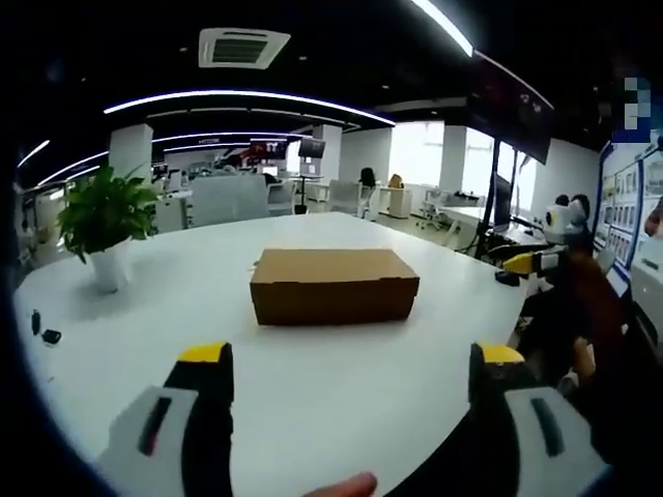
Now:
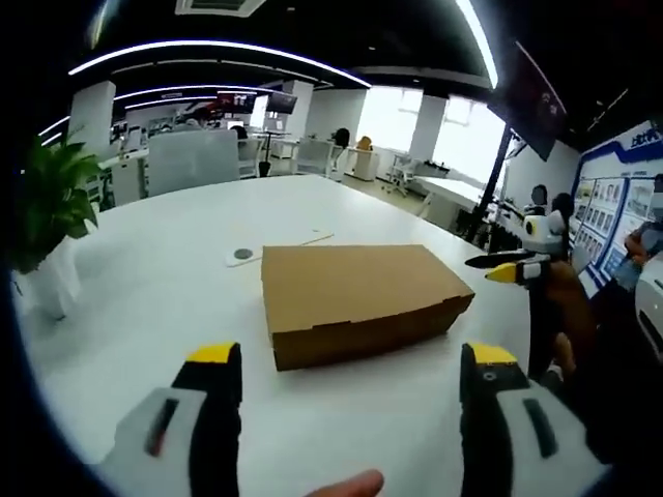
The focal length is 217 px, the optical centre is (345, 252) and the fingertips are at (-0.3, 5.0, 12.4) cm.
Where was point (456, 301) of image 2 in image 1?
[398, 283]
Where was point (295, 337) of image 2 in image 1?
[264, 290]
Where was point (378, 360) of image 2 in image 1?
[344, 330]
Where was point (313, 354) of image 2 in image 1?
[281, 311]
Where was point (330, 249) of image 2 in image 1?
[314, 251]
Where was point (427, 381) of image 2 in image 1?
[385, 352]
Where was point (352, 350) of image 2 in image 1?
[312, 314]
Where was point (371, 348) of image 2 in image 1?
[329, 316]
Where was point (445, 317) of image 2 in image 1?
[398, 300]
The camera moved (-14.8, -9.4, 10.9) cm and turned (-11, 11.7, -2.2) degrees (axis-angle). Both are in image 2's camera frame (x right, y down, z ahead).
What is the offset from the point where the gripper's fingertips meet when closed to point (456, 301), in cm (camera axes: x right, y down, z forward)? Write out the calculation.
Match in image 1: (398, 283)
Lens distortion: too large to triangulate
Depth by eye ≈ 29.4 cm
Right of the camera ≈ 16.8 cm
Down from the camera ≈ 7.4 cm
From the fingertips = (right, down, depth) − fingertips = (16.8, 7.4, 29.4) − (-0.3, 5.0, 12.4) = (17.1, 2.4, 17.0) cm
Between the fingers? no
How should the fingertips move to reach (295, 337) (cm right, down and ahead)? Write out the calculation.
Match in image 1: (264, 290)
Lens distortion: small
Corrected for the turn = (264, 290) rotated by (11, -11.7, 2.2) degrees = (209, 245)
Disparity in y = 245 − 337 = -92 px
Pixels from centre = 245 − 252 = -7 px
Depth = (focal length × move down − pixels from centre × move ahead) ÷ disparity = (217 × (-9.4) − (-7) × 10.9) ÷ (-92) = (-2039.8 − (-76.3)) ÷ (-92) = -1963.5 ÷ (-92) = 21.3 cm
Right of the camera ≈ -5.3 cm
Down from the camera ≈ 8.9 cm
From the fingertips = (right, down, depth) − fingertips = (-5.3, 8.9, 21.3) − (-0.3, 5.0, 12.4) = (-5.0, 3.9, 8.9) cm
Between the fingers? no
